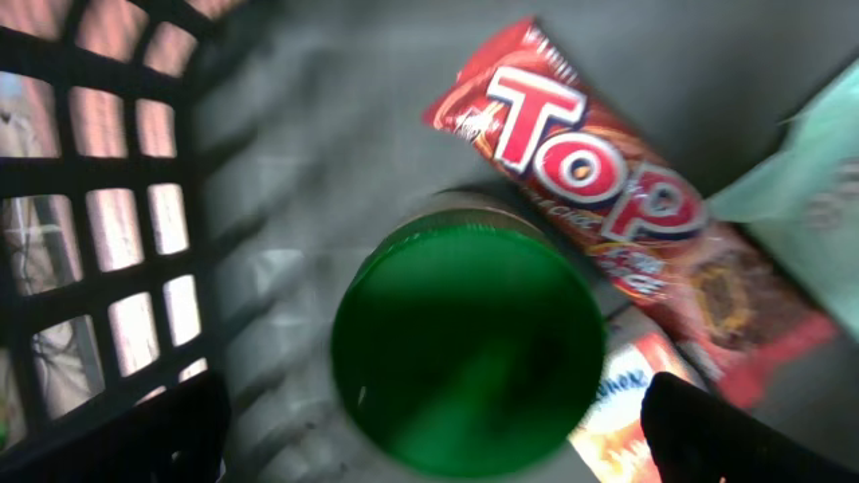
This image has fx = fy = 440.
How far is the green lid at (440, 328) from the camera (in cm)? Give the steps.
Actual size ~ 6.1 cm
Edge pixels: (360, 270), (574, 426)
Size in the image = sqrt((574 - 360)**2 + (426 - 270)**2) = 265 px
Depth = focal length * actual size / size in the image = 440 * 6.1 / 265 = 10.1 cm
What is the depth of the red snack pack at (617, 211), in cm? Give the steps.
Actual size ~ 17.5 cm
Edge pixels: (469, 61), (773, 369)
Size in the image = sqrt((773 - 469)**2 + (369 - 61)**2) = 433 px
Depth = focal length * actual size / size in the image = 440 * 17.5 / 433 = 17.8 cm
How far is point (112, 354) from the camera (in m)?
0.132
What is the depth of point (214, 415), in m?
0.093
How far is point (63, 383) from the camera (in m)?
0.118
